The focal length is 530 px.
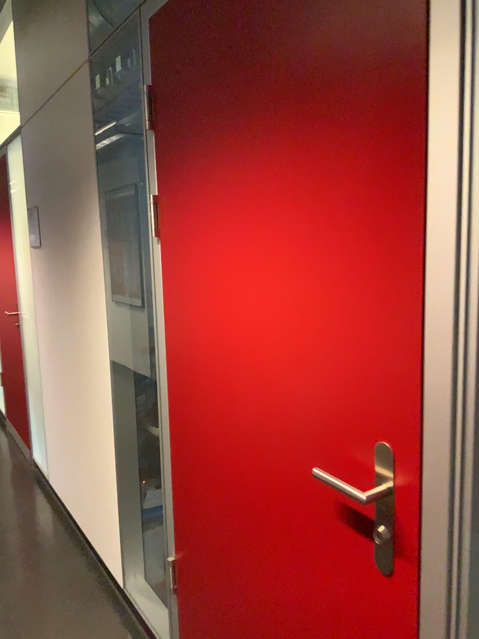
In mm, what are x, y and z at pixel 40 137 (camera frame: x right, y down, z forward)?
(-940, -829, 2510)

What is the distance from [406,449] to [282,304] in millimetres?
382

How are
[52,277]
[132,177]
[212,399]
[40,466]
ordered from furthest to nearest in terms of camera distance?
[40,466], [52,277], [132,177], [212,399]

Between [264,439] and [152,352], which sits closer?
[264,439]

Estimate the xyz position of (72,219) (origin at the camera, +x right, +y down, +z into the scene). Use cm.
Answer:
(-76, -42, 242)

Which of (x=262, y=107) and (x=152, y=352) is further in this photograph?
(x=152, y=352)

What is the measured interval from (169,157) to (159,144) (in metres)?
0.06

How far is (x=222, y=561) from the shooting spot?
141 cm

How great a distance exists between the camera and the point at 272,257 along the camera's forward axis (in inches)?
43.2

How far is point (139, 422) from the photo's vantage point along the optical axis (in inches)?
82.4

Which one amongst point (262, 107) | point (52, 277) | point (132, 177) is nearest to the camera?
point (262, 107)

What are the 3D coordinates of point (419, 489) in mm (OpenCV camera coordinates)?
(282, 276, 827)

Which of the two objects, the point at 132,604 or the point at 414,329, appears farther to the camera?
the point at 132,604

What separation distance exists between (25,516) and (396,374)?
2.70 meters

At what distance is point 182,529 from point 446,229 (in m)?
1.27

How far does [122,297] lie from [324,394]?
4.05ft

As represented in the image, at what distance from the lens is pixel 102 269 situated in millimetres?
2025

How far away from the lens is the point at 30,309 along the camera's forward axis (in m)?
3.45

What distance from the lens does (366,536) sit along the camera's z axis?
3.10 ft

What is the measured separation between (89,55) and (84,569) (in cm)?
218

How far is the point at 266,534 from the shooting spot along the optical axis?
1211mm

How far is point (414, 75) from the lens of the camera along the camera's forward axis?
761 mm

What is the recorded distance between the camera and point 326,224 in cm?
95
